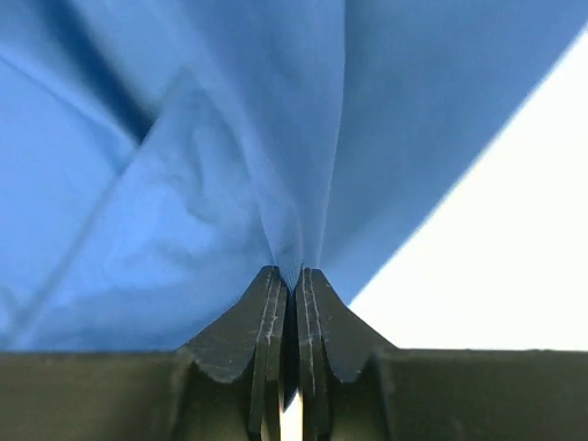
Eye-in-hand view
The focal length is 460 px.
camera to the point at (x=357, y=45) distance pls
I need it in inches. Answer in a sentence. The point at (x=357, y=45) sits 10.2 in from the camera.
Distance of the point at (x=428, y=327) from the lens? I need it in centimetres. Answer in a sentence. The point at (x=428, y=327) sits 31.8 cm from the camera.
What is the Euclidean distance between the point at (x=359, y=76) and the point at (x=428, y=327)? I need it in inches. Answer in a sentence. The point at (x=359, y=76) and the point at (x=428, y=327) are 7.0 in apart.
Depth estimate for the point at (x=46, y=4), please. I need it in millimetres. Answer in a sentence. The point at (x=46, y=4) has a depth from the camera of 250 mm.
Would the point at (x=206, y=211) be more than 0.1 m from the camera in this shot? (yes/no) Yes.
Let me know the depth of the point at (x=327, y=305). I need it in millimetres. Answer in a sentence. From where the picture was taken, the point at (x=327, y=305) is about 104 mm away.
